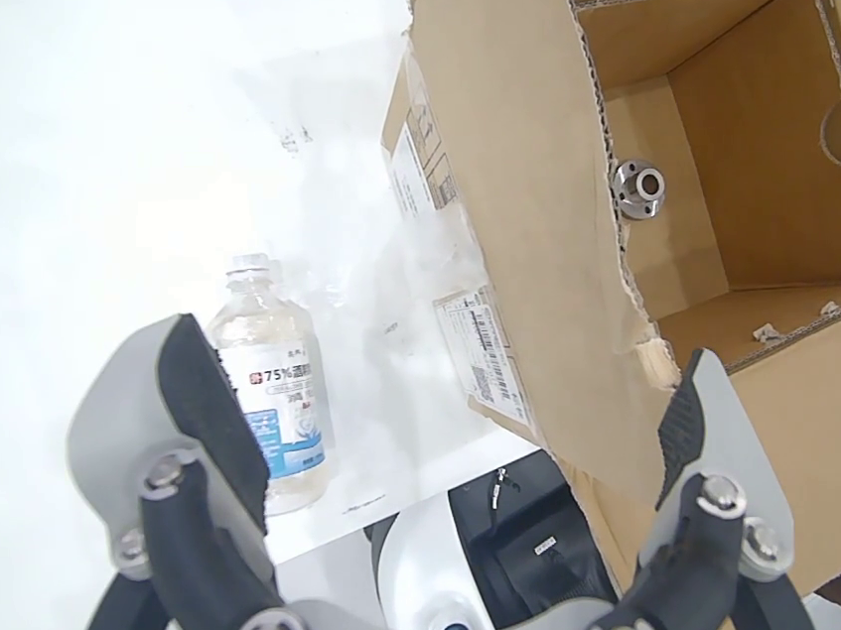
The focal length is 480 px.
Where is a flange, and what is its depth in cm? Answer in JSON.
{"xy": [639, 189], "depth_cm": 42.8}
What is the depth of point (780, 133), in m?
0.372
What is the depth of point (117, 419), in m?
0.086
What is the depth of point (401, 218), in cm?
39.5
